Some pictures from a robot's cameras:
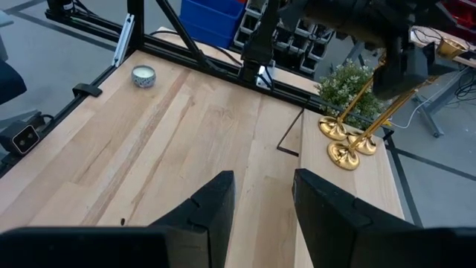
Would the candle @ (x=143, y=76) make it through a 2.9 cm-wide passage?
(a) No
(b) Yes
a
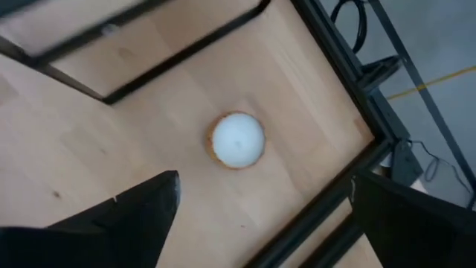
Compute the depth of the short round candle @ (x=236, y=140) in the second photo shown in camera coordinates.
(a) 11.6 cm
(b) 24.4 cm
b
